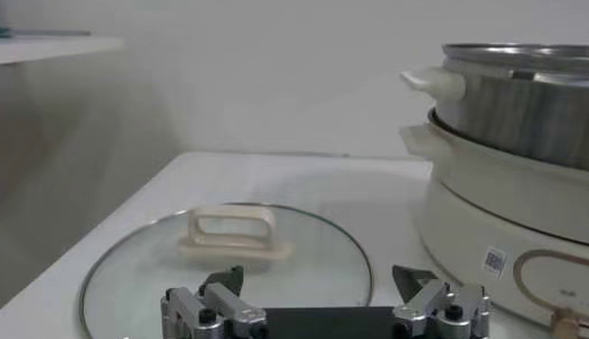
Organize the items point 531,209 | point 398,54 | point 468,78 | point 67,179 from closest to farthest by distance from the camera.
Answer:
point 531,209 < point 468,78 < point 398,54 < point 67,179

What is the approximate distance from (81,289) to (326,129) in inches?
18.87

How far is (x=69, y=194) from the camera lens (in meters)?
0.801

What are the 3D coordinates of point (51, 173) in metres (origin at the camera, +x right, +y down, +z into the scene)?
(-0.513, 0.009, 0.785)

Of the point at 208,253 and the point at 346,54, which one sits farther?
the point at 346,54

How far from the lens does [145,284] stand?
0.361m

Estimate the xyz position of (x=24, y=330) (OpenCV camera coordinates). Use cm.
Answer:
(-22.7, 13.5, 30.7)

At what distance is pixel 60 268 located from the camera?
0.387 meters

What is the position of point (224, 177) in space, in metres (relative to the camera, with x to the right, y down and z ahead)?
(-0.115, 0.014, 0.613)

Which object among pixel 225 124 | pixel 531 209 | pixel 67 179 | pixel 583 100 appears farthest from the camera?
pixel 67 179

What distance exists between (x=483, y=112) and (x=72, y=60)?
71.0 cm

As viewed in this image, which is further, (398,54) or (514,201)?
(398,54)

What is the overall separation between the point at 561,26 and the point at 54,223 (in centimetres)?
106.0

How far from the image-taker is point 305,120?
2.302 feet

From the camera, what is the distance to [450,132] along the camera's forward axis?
339mm

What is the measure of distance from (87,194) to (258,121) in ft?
1.353

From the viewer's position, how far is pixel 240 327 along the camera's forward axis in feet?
0.476

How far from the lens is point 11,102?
736 millimetres

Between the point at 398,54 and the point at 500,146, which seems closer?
the point at 500,146

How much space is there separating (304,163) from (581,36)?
0.504 m

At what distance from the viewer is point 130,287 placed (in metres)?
0.356

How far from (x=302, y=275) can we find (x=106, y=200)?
1.941ft

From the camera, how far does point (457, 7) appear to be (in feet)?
2.007
